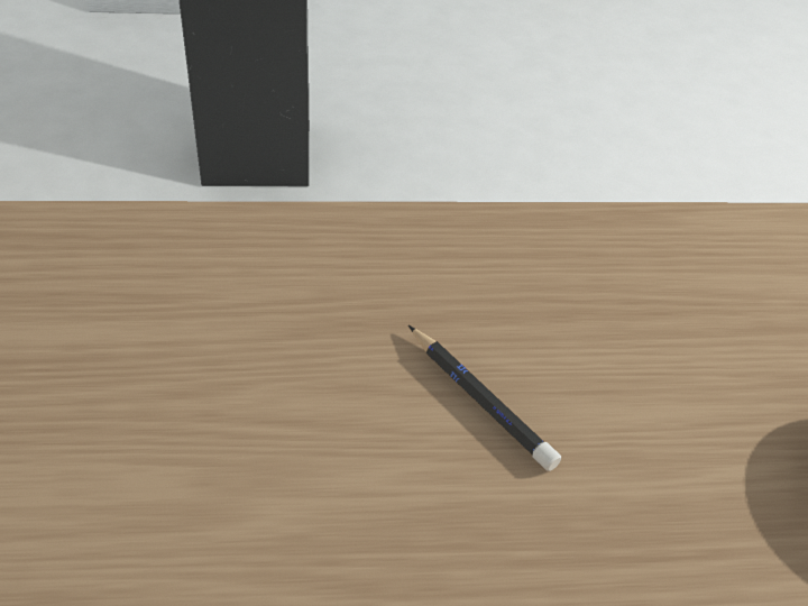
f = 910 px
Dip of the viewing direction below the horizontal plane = 45°
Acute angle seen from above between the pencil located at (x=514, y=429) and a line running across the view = 51°
